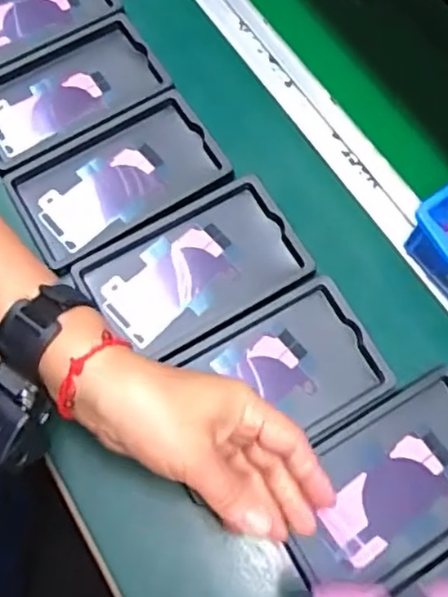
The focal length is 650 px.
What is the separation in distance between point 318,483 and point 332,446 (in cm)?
7.7

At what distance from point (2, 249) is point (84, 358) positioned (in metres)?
0.103

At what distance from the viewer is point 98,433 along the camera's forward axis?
36.7cm

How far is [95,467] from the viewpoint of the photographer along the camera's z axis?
459 mm

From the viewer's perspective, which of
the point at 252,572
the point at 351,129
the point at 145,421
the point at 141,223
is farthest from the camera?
the point at 351,129

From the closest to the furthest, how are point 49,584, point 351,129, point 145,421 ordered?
point 145,421
point 351,129
point 49,584

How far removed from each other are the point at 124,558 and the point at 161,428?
14.5cm

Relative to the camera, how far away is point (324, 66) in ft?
1.872

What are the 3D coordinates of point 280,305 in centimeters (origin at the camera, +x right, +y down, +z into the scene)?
(4.1, 0.4, 48.2)

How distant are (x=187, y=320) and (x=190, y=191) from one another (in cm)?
9.9

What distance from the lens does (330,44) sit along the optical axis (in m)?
0.574

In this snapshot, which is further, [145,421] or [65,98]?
[65,98]

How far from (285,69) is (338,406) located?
28.8 centimetres

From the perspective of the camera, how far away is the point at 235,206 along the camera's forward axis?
1.671ft

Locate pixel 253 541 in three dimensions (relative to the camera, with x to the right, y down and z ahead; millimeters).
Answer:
(18, 155, 449)

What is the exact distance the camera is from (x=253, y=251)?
496 mm

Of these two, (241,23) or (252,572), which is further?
(241,23)

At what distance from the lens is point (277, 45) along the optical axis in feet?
1.834

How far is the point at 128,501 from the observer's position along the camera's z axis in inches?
17.98

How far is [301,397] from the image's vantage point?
18.52 inches

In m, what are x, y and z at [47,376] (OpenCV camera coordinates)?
(-0.100, 0.043, 0.375)

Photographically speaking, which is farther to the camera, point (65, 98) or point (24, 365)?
point (65, 98)

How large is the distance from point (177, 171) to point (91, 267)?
0.344ft
